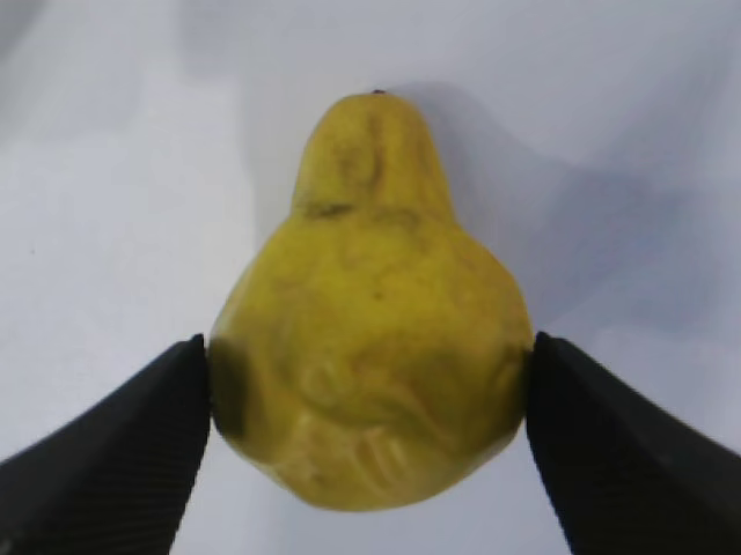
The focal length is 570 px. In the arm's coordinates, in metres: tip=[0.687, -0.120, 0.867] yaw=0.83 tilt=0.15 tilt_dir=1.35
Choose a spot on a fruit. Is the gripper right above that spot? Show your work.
Fruit: at (371, 337)
Going straight down, the gripper lands at: (367, 375)
Gap right in the image ≈ -0.001 m
Gap up in the image ≈ 0.018 m
Image right, in the arm's axes = (cos(yaw), sin(yaw)) = (cos(0.83), sin(0.83)) = (0.675, 0.738)
Image up, in the arm's axes = (-sin(yaw), cos(yaw)) = (-0.738, 0.675)
Move = gap right · image right + gap up · image up = -0.001 · (0.675, 0.738) + 0.018 · (-0.738, 0.675) = (-0.014, 0.011) m
New position = tip + move = (0.687, -0.120) + (-0.014, 0.011) = (0.673, -0.109) m
Distance to move = √((-0.014)² + 0.011²) = 0.018 m
Lined up (within 0.02 m)? 0.018 < 0.02, so yes
